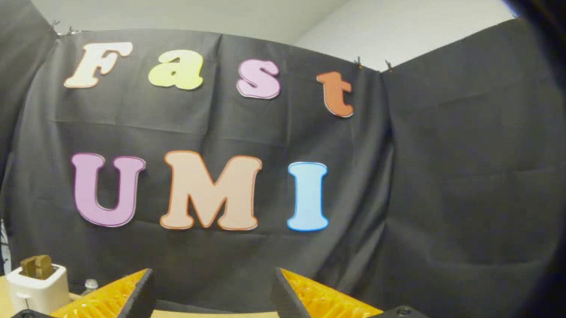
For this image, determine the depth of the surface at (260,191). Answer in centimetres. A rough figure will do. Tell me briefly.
In this image, the depth of the surface at (260,191) is roughly 86 cm.
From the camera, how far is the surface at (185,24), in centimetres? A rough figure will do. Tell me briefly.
The distance from the camera to the surface at (185,24) is 178 cm.
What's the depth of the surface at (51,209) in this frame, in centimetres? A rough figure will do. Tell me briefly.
From the viewpoint of this photo, the surface at (51,209) is 58 cm away.
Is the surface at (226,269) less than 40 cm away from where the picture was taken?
no
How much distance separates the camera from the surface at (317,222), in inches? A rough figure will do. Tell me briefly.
The surface at (317,222) has a depth from the camera of 35 in.
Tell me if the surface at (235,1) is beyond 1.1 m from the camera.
yes
